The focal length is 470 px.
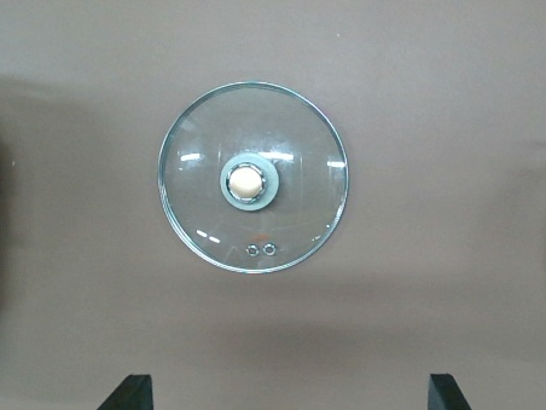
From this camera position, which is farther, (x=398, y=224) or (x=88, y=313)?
(x=88, y=313)

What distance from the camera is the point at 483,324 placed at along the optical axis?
57.9cm

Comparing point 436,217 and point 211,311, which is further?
point 211,311

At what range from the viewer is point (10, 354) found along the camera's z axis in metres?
0.66

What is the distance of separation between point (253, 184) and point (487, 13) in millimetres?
348

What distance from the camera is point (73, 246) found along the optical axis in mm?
632

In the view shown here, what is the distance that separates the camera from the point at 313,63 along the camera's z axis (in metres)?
0.57

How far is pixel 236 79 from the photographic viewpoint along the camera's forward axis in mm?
584

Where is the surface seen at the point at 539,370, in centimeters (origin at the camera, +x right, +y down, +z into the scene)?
(34.8, 21.7, 57.6)

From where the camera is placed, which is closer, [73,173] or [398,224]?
[398,224]

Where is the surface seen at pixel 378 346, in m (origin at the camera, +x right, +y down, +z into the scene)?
(0.138, 0.185, 0.598)

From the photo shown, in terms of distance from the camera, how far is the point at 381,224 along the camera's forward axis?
22.90 inches

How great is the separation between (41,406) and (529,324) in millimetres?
660

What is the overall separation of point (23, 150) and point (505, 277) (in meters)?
0.64

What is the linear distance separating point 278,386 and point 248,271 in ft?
0.53

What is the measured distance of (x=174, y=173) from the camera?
606 millimetres

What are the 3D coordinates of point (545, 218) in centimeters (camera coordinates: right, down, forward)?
(34.3, 1.7, 55.6)

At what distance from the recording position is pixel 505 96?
547mm

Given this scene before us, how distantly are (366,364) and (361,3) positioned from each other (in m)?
0.46

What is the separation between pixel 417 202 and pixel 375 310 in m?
0.15

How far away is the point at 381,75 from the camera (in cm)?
56.3
